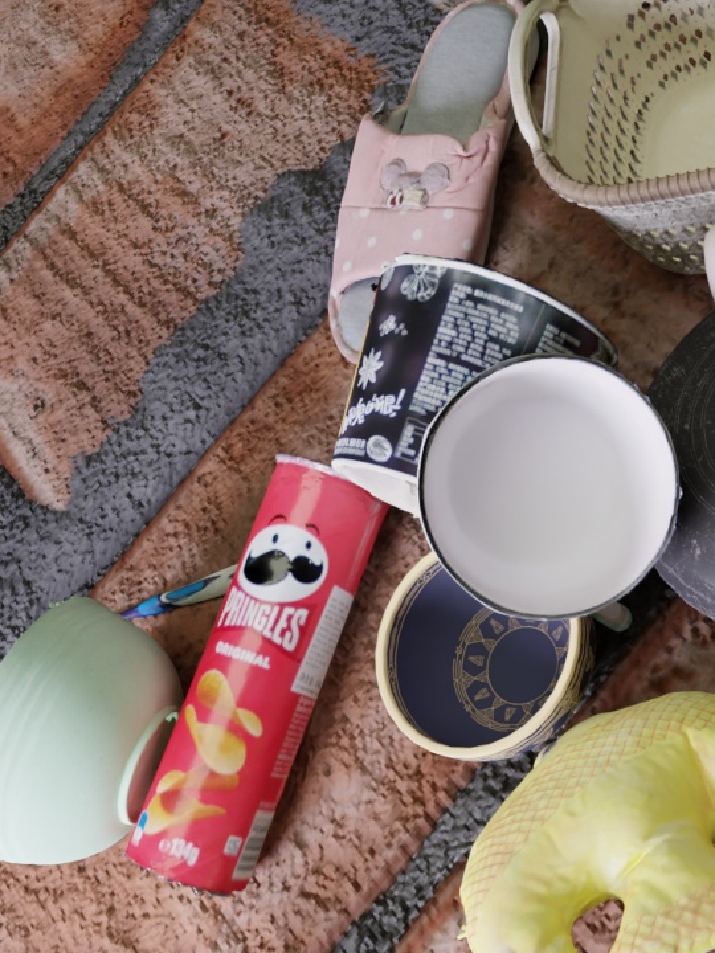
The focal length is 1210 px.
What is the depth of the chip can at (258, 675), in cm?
67.4
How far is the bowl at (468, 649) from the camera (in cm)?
61.5
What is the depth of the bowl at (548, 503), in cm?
54.9
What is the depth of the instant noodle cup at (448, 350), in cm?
63.5
